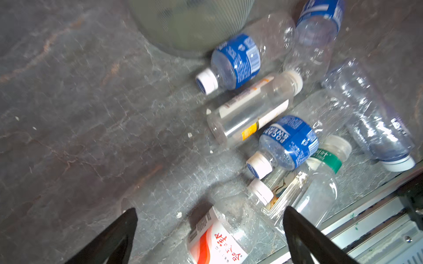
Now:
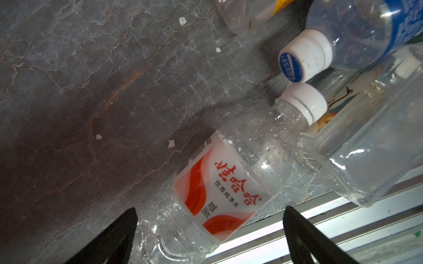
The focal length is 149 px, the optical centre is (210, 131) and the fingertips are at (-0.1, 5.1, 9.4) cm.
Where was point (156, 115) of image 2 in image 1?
[170, 194]
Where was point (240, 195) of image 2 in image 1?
[230, 254]
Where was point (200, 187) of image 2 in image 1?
[206, 251]
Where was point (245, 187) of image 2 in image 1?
[232, 249]
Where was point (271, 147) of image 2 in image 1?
[245, 222]
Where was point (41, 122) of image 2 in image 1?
[80, 202]
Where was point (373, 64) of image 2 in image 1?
[292, 170]
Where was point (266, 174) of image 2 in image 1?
[243, 239]
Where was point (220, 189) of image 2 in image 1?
[218, 252]
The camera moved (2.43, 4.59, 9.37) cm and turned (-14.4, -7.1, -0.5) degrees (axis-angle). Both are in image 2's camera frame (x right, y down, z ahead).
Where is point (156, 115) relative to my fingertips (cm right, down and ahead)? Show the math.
In image 1: (170, 194)
Lens distortion: small, but non-square pixels can throw off triangulation
Estimated depth ≈ 15.7 cm
Right of the camera = (x - centre x) * depth / focal length = (156 - 210) * 15.7 / 149 = -5.7 cm
Down from the camera = (y - centre y) * depth / focal length = (115 - 131) * 15.7 / 149 = -1.7 cm
Offset = (right, down, depth) - fingertips = (-5.7, -1.7, 15.7) - (-0.1, 5.1, 9.4) = (-5.6, -6.8, 6.3) cm
Between the fingers? no
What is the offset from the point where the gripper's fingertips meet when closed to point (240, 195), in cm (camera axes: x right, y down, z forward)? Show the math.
In image 1: (230, 254)
Lens distortion: small
Corrected for the turn = (230, 254) rotated by (14.4, 7.1, 0.5) degrees = (244, 203)
Shift in y = 203 - 195 = 8 px, too small to triangulate
Estimated depth ≈ 9.7 cm
Right of the camera ≈ 2.0 cm
Down from the camera ≈ 3.9 cm
Offset = (right, down, depth) - fingertips = (2.0, 3.9, 9.7) - (-0.1, 5.1, 9.4) = (2.1, -1.2, 0.3) cm
Between the fingers? maybe
